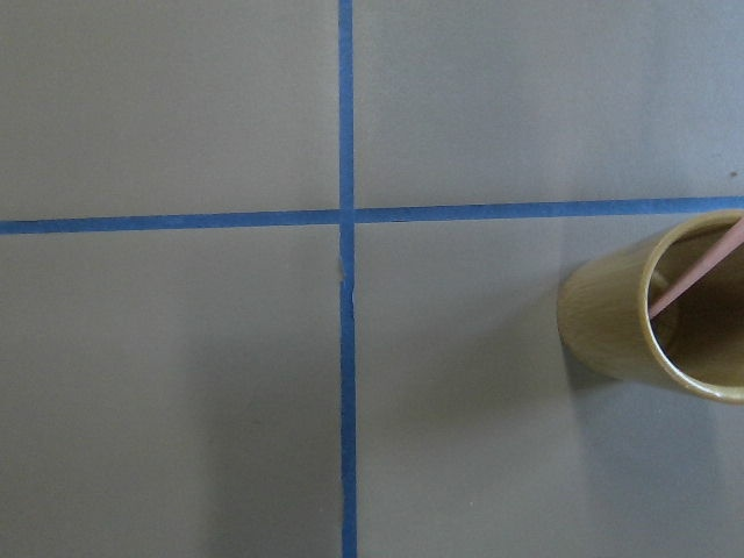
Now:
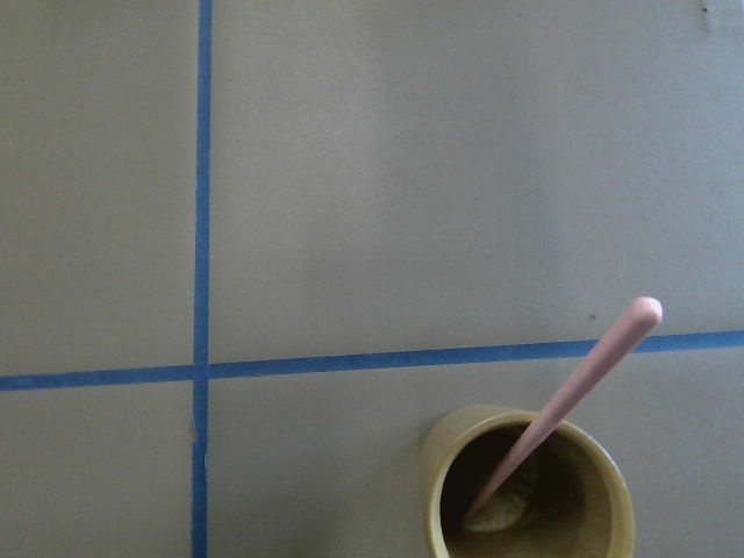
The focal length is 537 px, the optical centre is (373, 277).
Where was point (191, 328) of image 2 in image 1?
[337, 174]
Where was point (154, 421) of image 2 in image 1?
[302, 260]
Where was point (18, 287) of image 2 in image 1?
[164, 130]
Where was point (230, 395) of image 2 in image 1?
[376, 239]
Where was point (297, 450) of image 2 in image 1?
[441, 291]
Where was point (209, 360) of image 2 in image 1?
[355, 206]
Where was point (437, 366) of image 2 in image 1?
[579, 217]
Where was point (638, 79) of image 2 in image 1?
out of view
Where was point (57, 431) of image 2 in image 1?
[209, 267]
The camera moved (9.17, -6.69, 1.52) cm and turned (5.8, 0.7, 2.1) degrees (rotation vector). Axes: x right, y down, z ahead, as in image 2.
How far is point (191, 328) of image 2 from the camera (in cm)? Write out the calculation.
Same point in image 1: (337, 174)
Lens distortion: small
With the camera's turn undone = (337, 174) rotated by (-5.8, -0.7, -2.1) degrees = (328, 231)
Shift in x = 328 - 191 = 137 px
Pixels from centre = 328 - 373 = -45 px
Depth = (focal length · move right - pixels from centre · move ahead) / shift = (537 · 9.17 - (-45) · 1.52) / 137 = (4924.29 - (-68.4)) / 137 = 4992.69 / 137 = 36.4 cm
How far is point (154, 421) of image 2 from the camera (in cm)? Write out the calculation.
Same point in image 1: (302, 260)
Lens distortion: small
With the camera's turn undone = (302, 260) rotated by (-5.8, -0.7, -2.1) degrees = (296, 317)
Shift in x = 296 - 154 = 142 px
Pixels from centre = 296 - 373 = -77 px
Depth = (focal length · move right - pixels from centre · move ahead) / shift = (537 · 9.17 - (-77) · 1.52) / 142 = (4924.29 - (-117.04)) / 142 = 5041.33 / 142 = 35.5 cm
